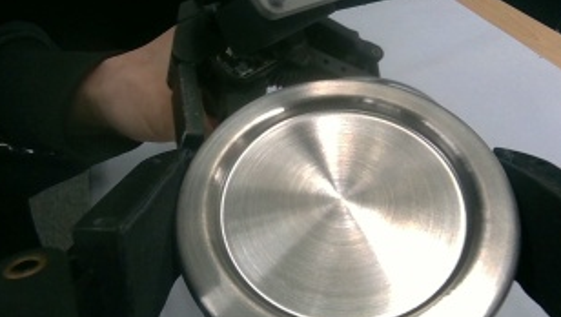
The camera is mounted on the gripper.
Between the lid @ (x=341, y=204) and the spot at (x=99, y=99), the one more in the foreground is the lid @ (x=341, y=204).
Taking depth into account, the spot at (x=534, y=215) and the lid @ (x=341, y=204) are 3.8 cm apart.
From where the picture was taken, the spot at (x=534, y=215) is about 7.5 cm away.
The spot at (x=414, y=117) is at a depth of 8.3 cm.
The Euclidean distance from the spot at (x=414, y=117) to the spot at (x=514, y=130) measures 33.8 cm.
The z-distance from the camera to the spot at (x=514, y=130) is 36.1 cm.
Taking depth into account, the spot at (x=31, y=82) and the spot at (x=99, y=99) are 4.3 cm apart.
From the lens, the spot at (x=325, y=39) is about 20.2 cm away.
